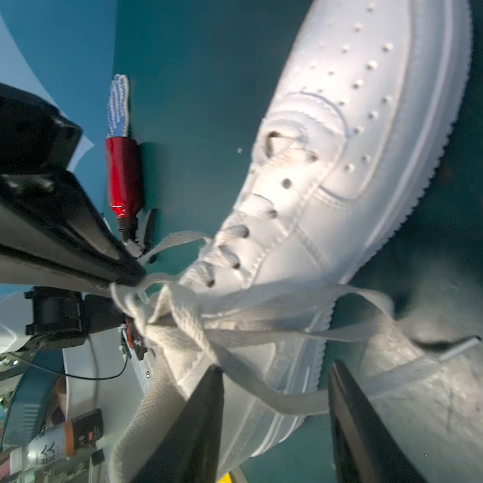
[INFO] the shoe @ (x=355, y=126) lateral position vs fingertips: 3 cm to the right.
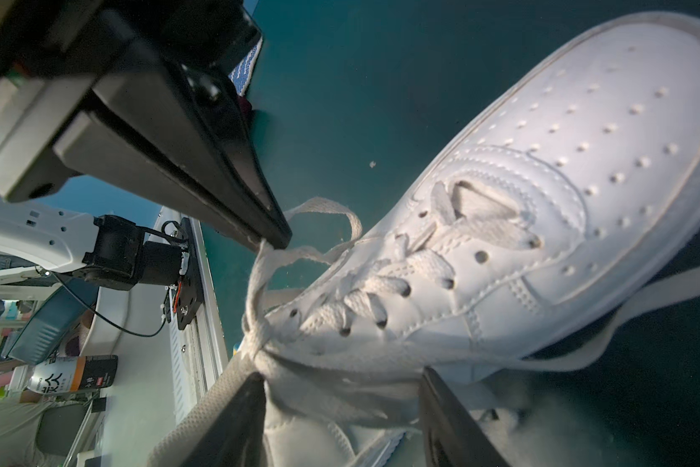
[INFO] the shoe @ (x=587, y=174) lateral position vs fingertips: 7 cm to the right.
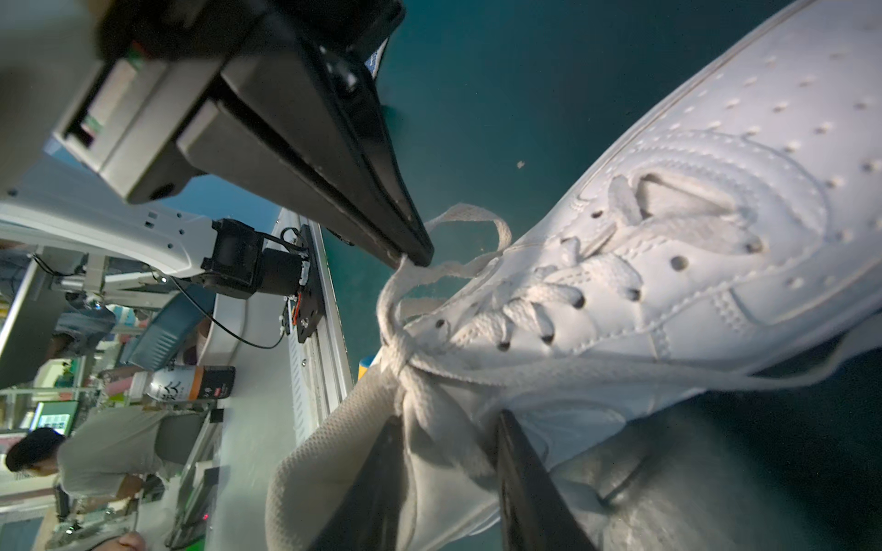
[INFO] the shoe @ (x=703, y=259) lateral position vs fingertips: 7 cm to the right.
